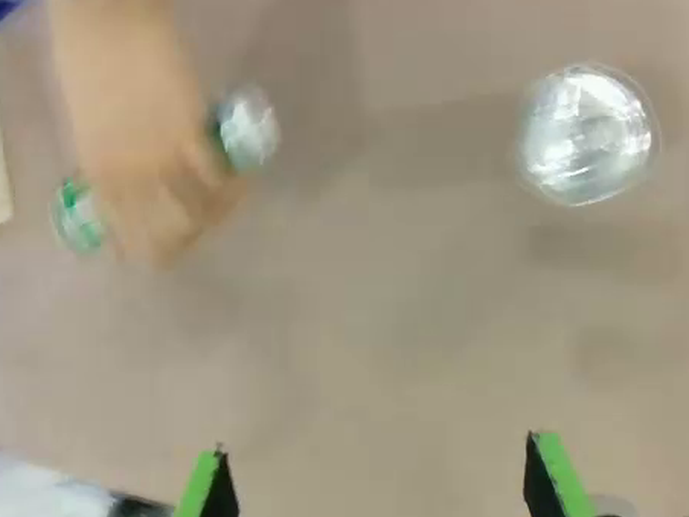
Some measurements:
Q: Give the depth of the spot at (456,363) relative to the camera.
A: Approx. 370 mm.
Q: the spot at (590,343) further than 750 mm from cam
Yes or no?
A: No.
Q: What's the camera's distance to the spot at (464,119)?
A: Approx. 335 mm.
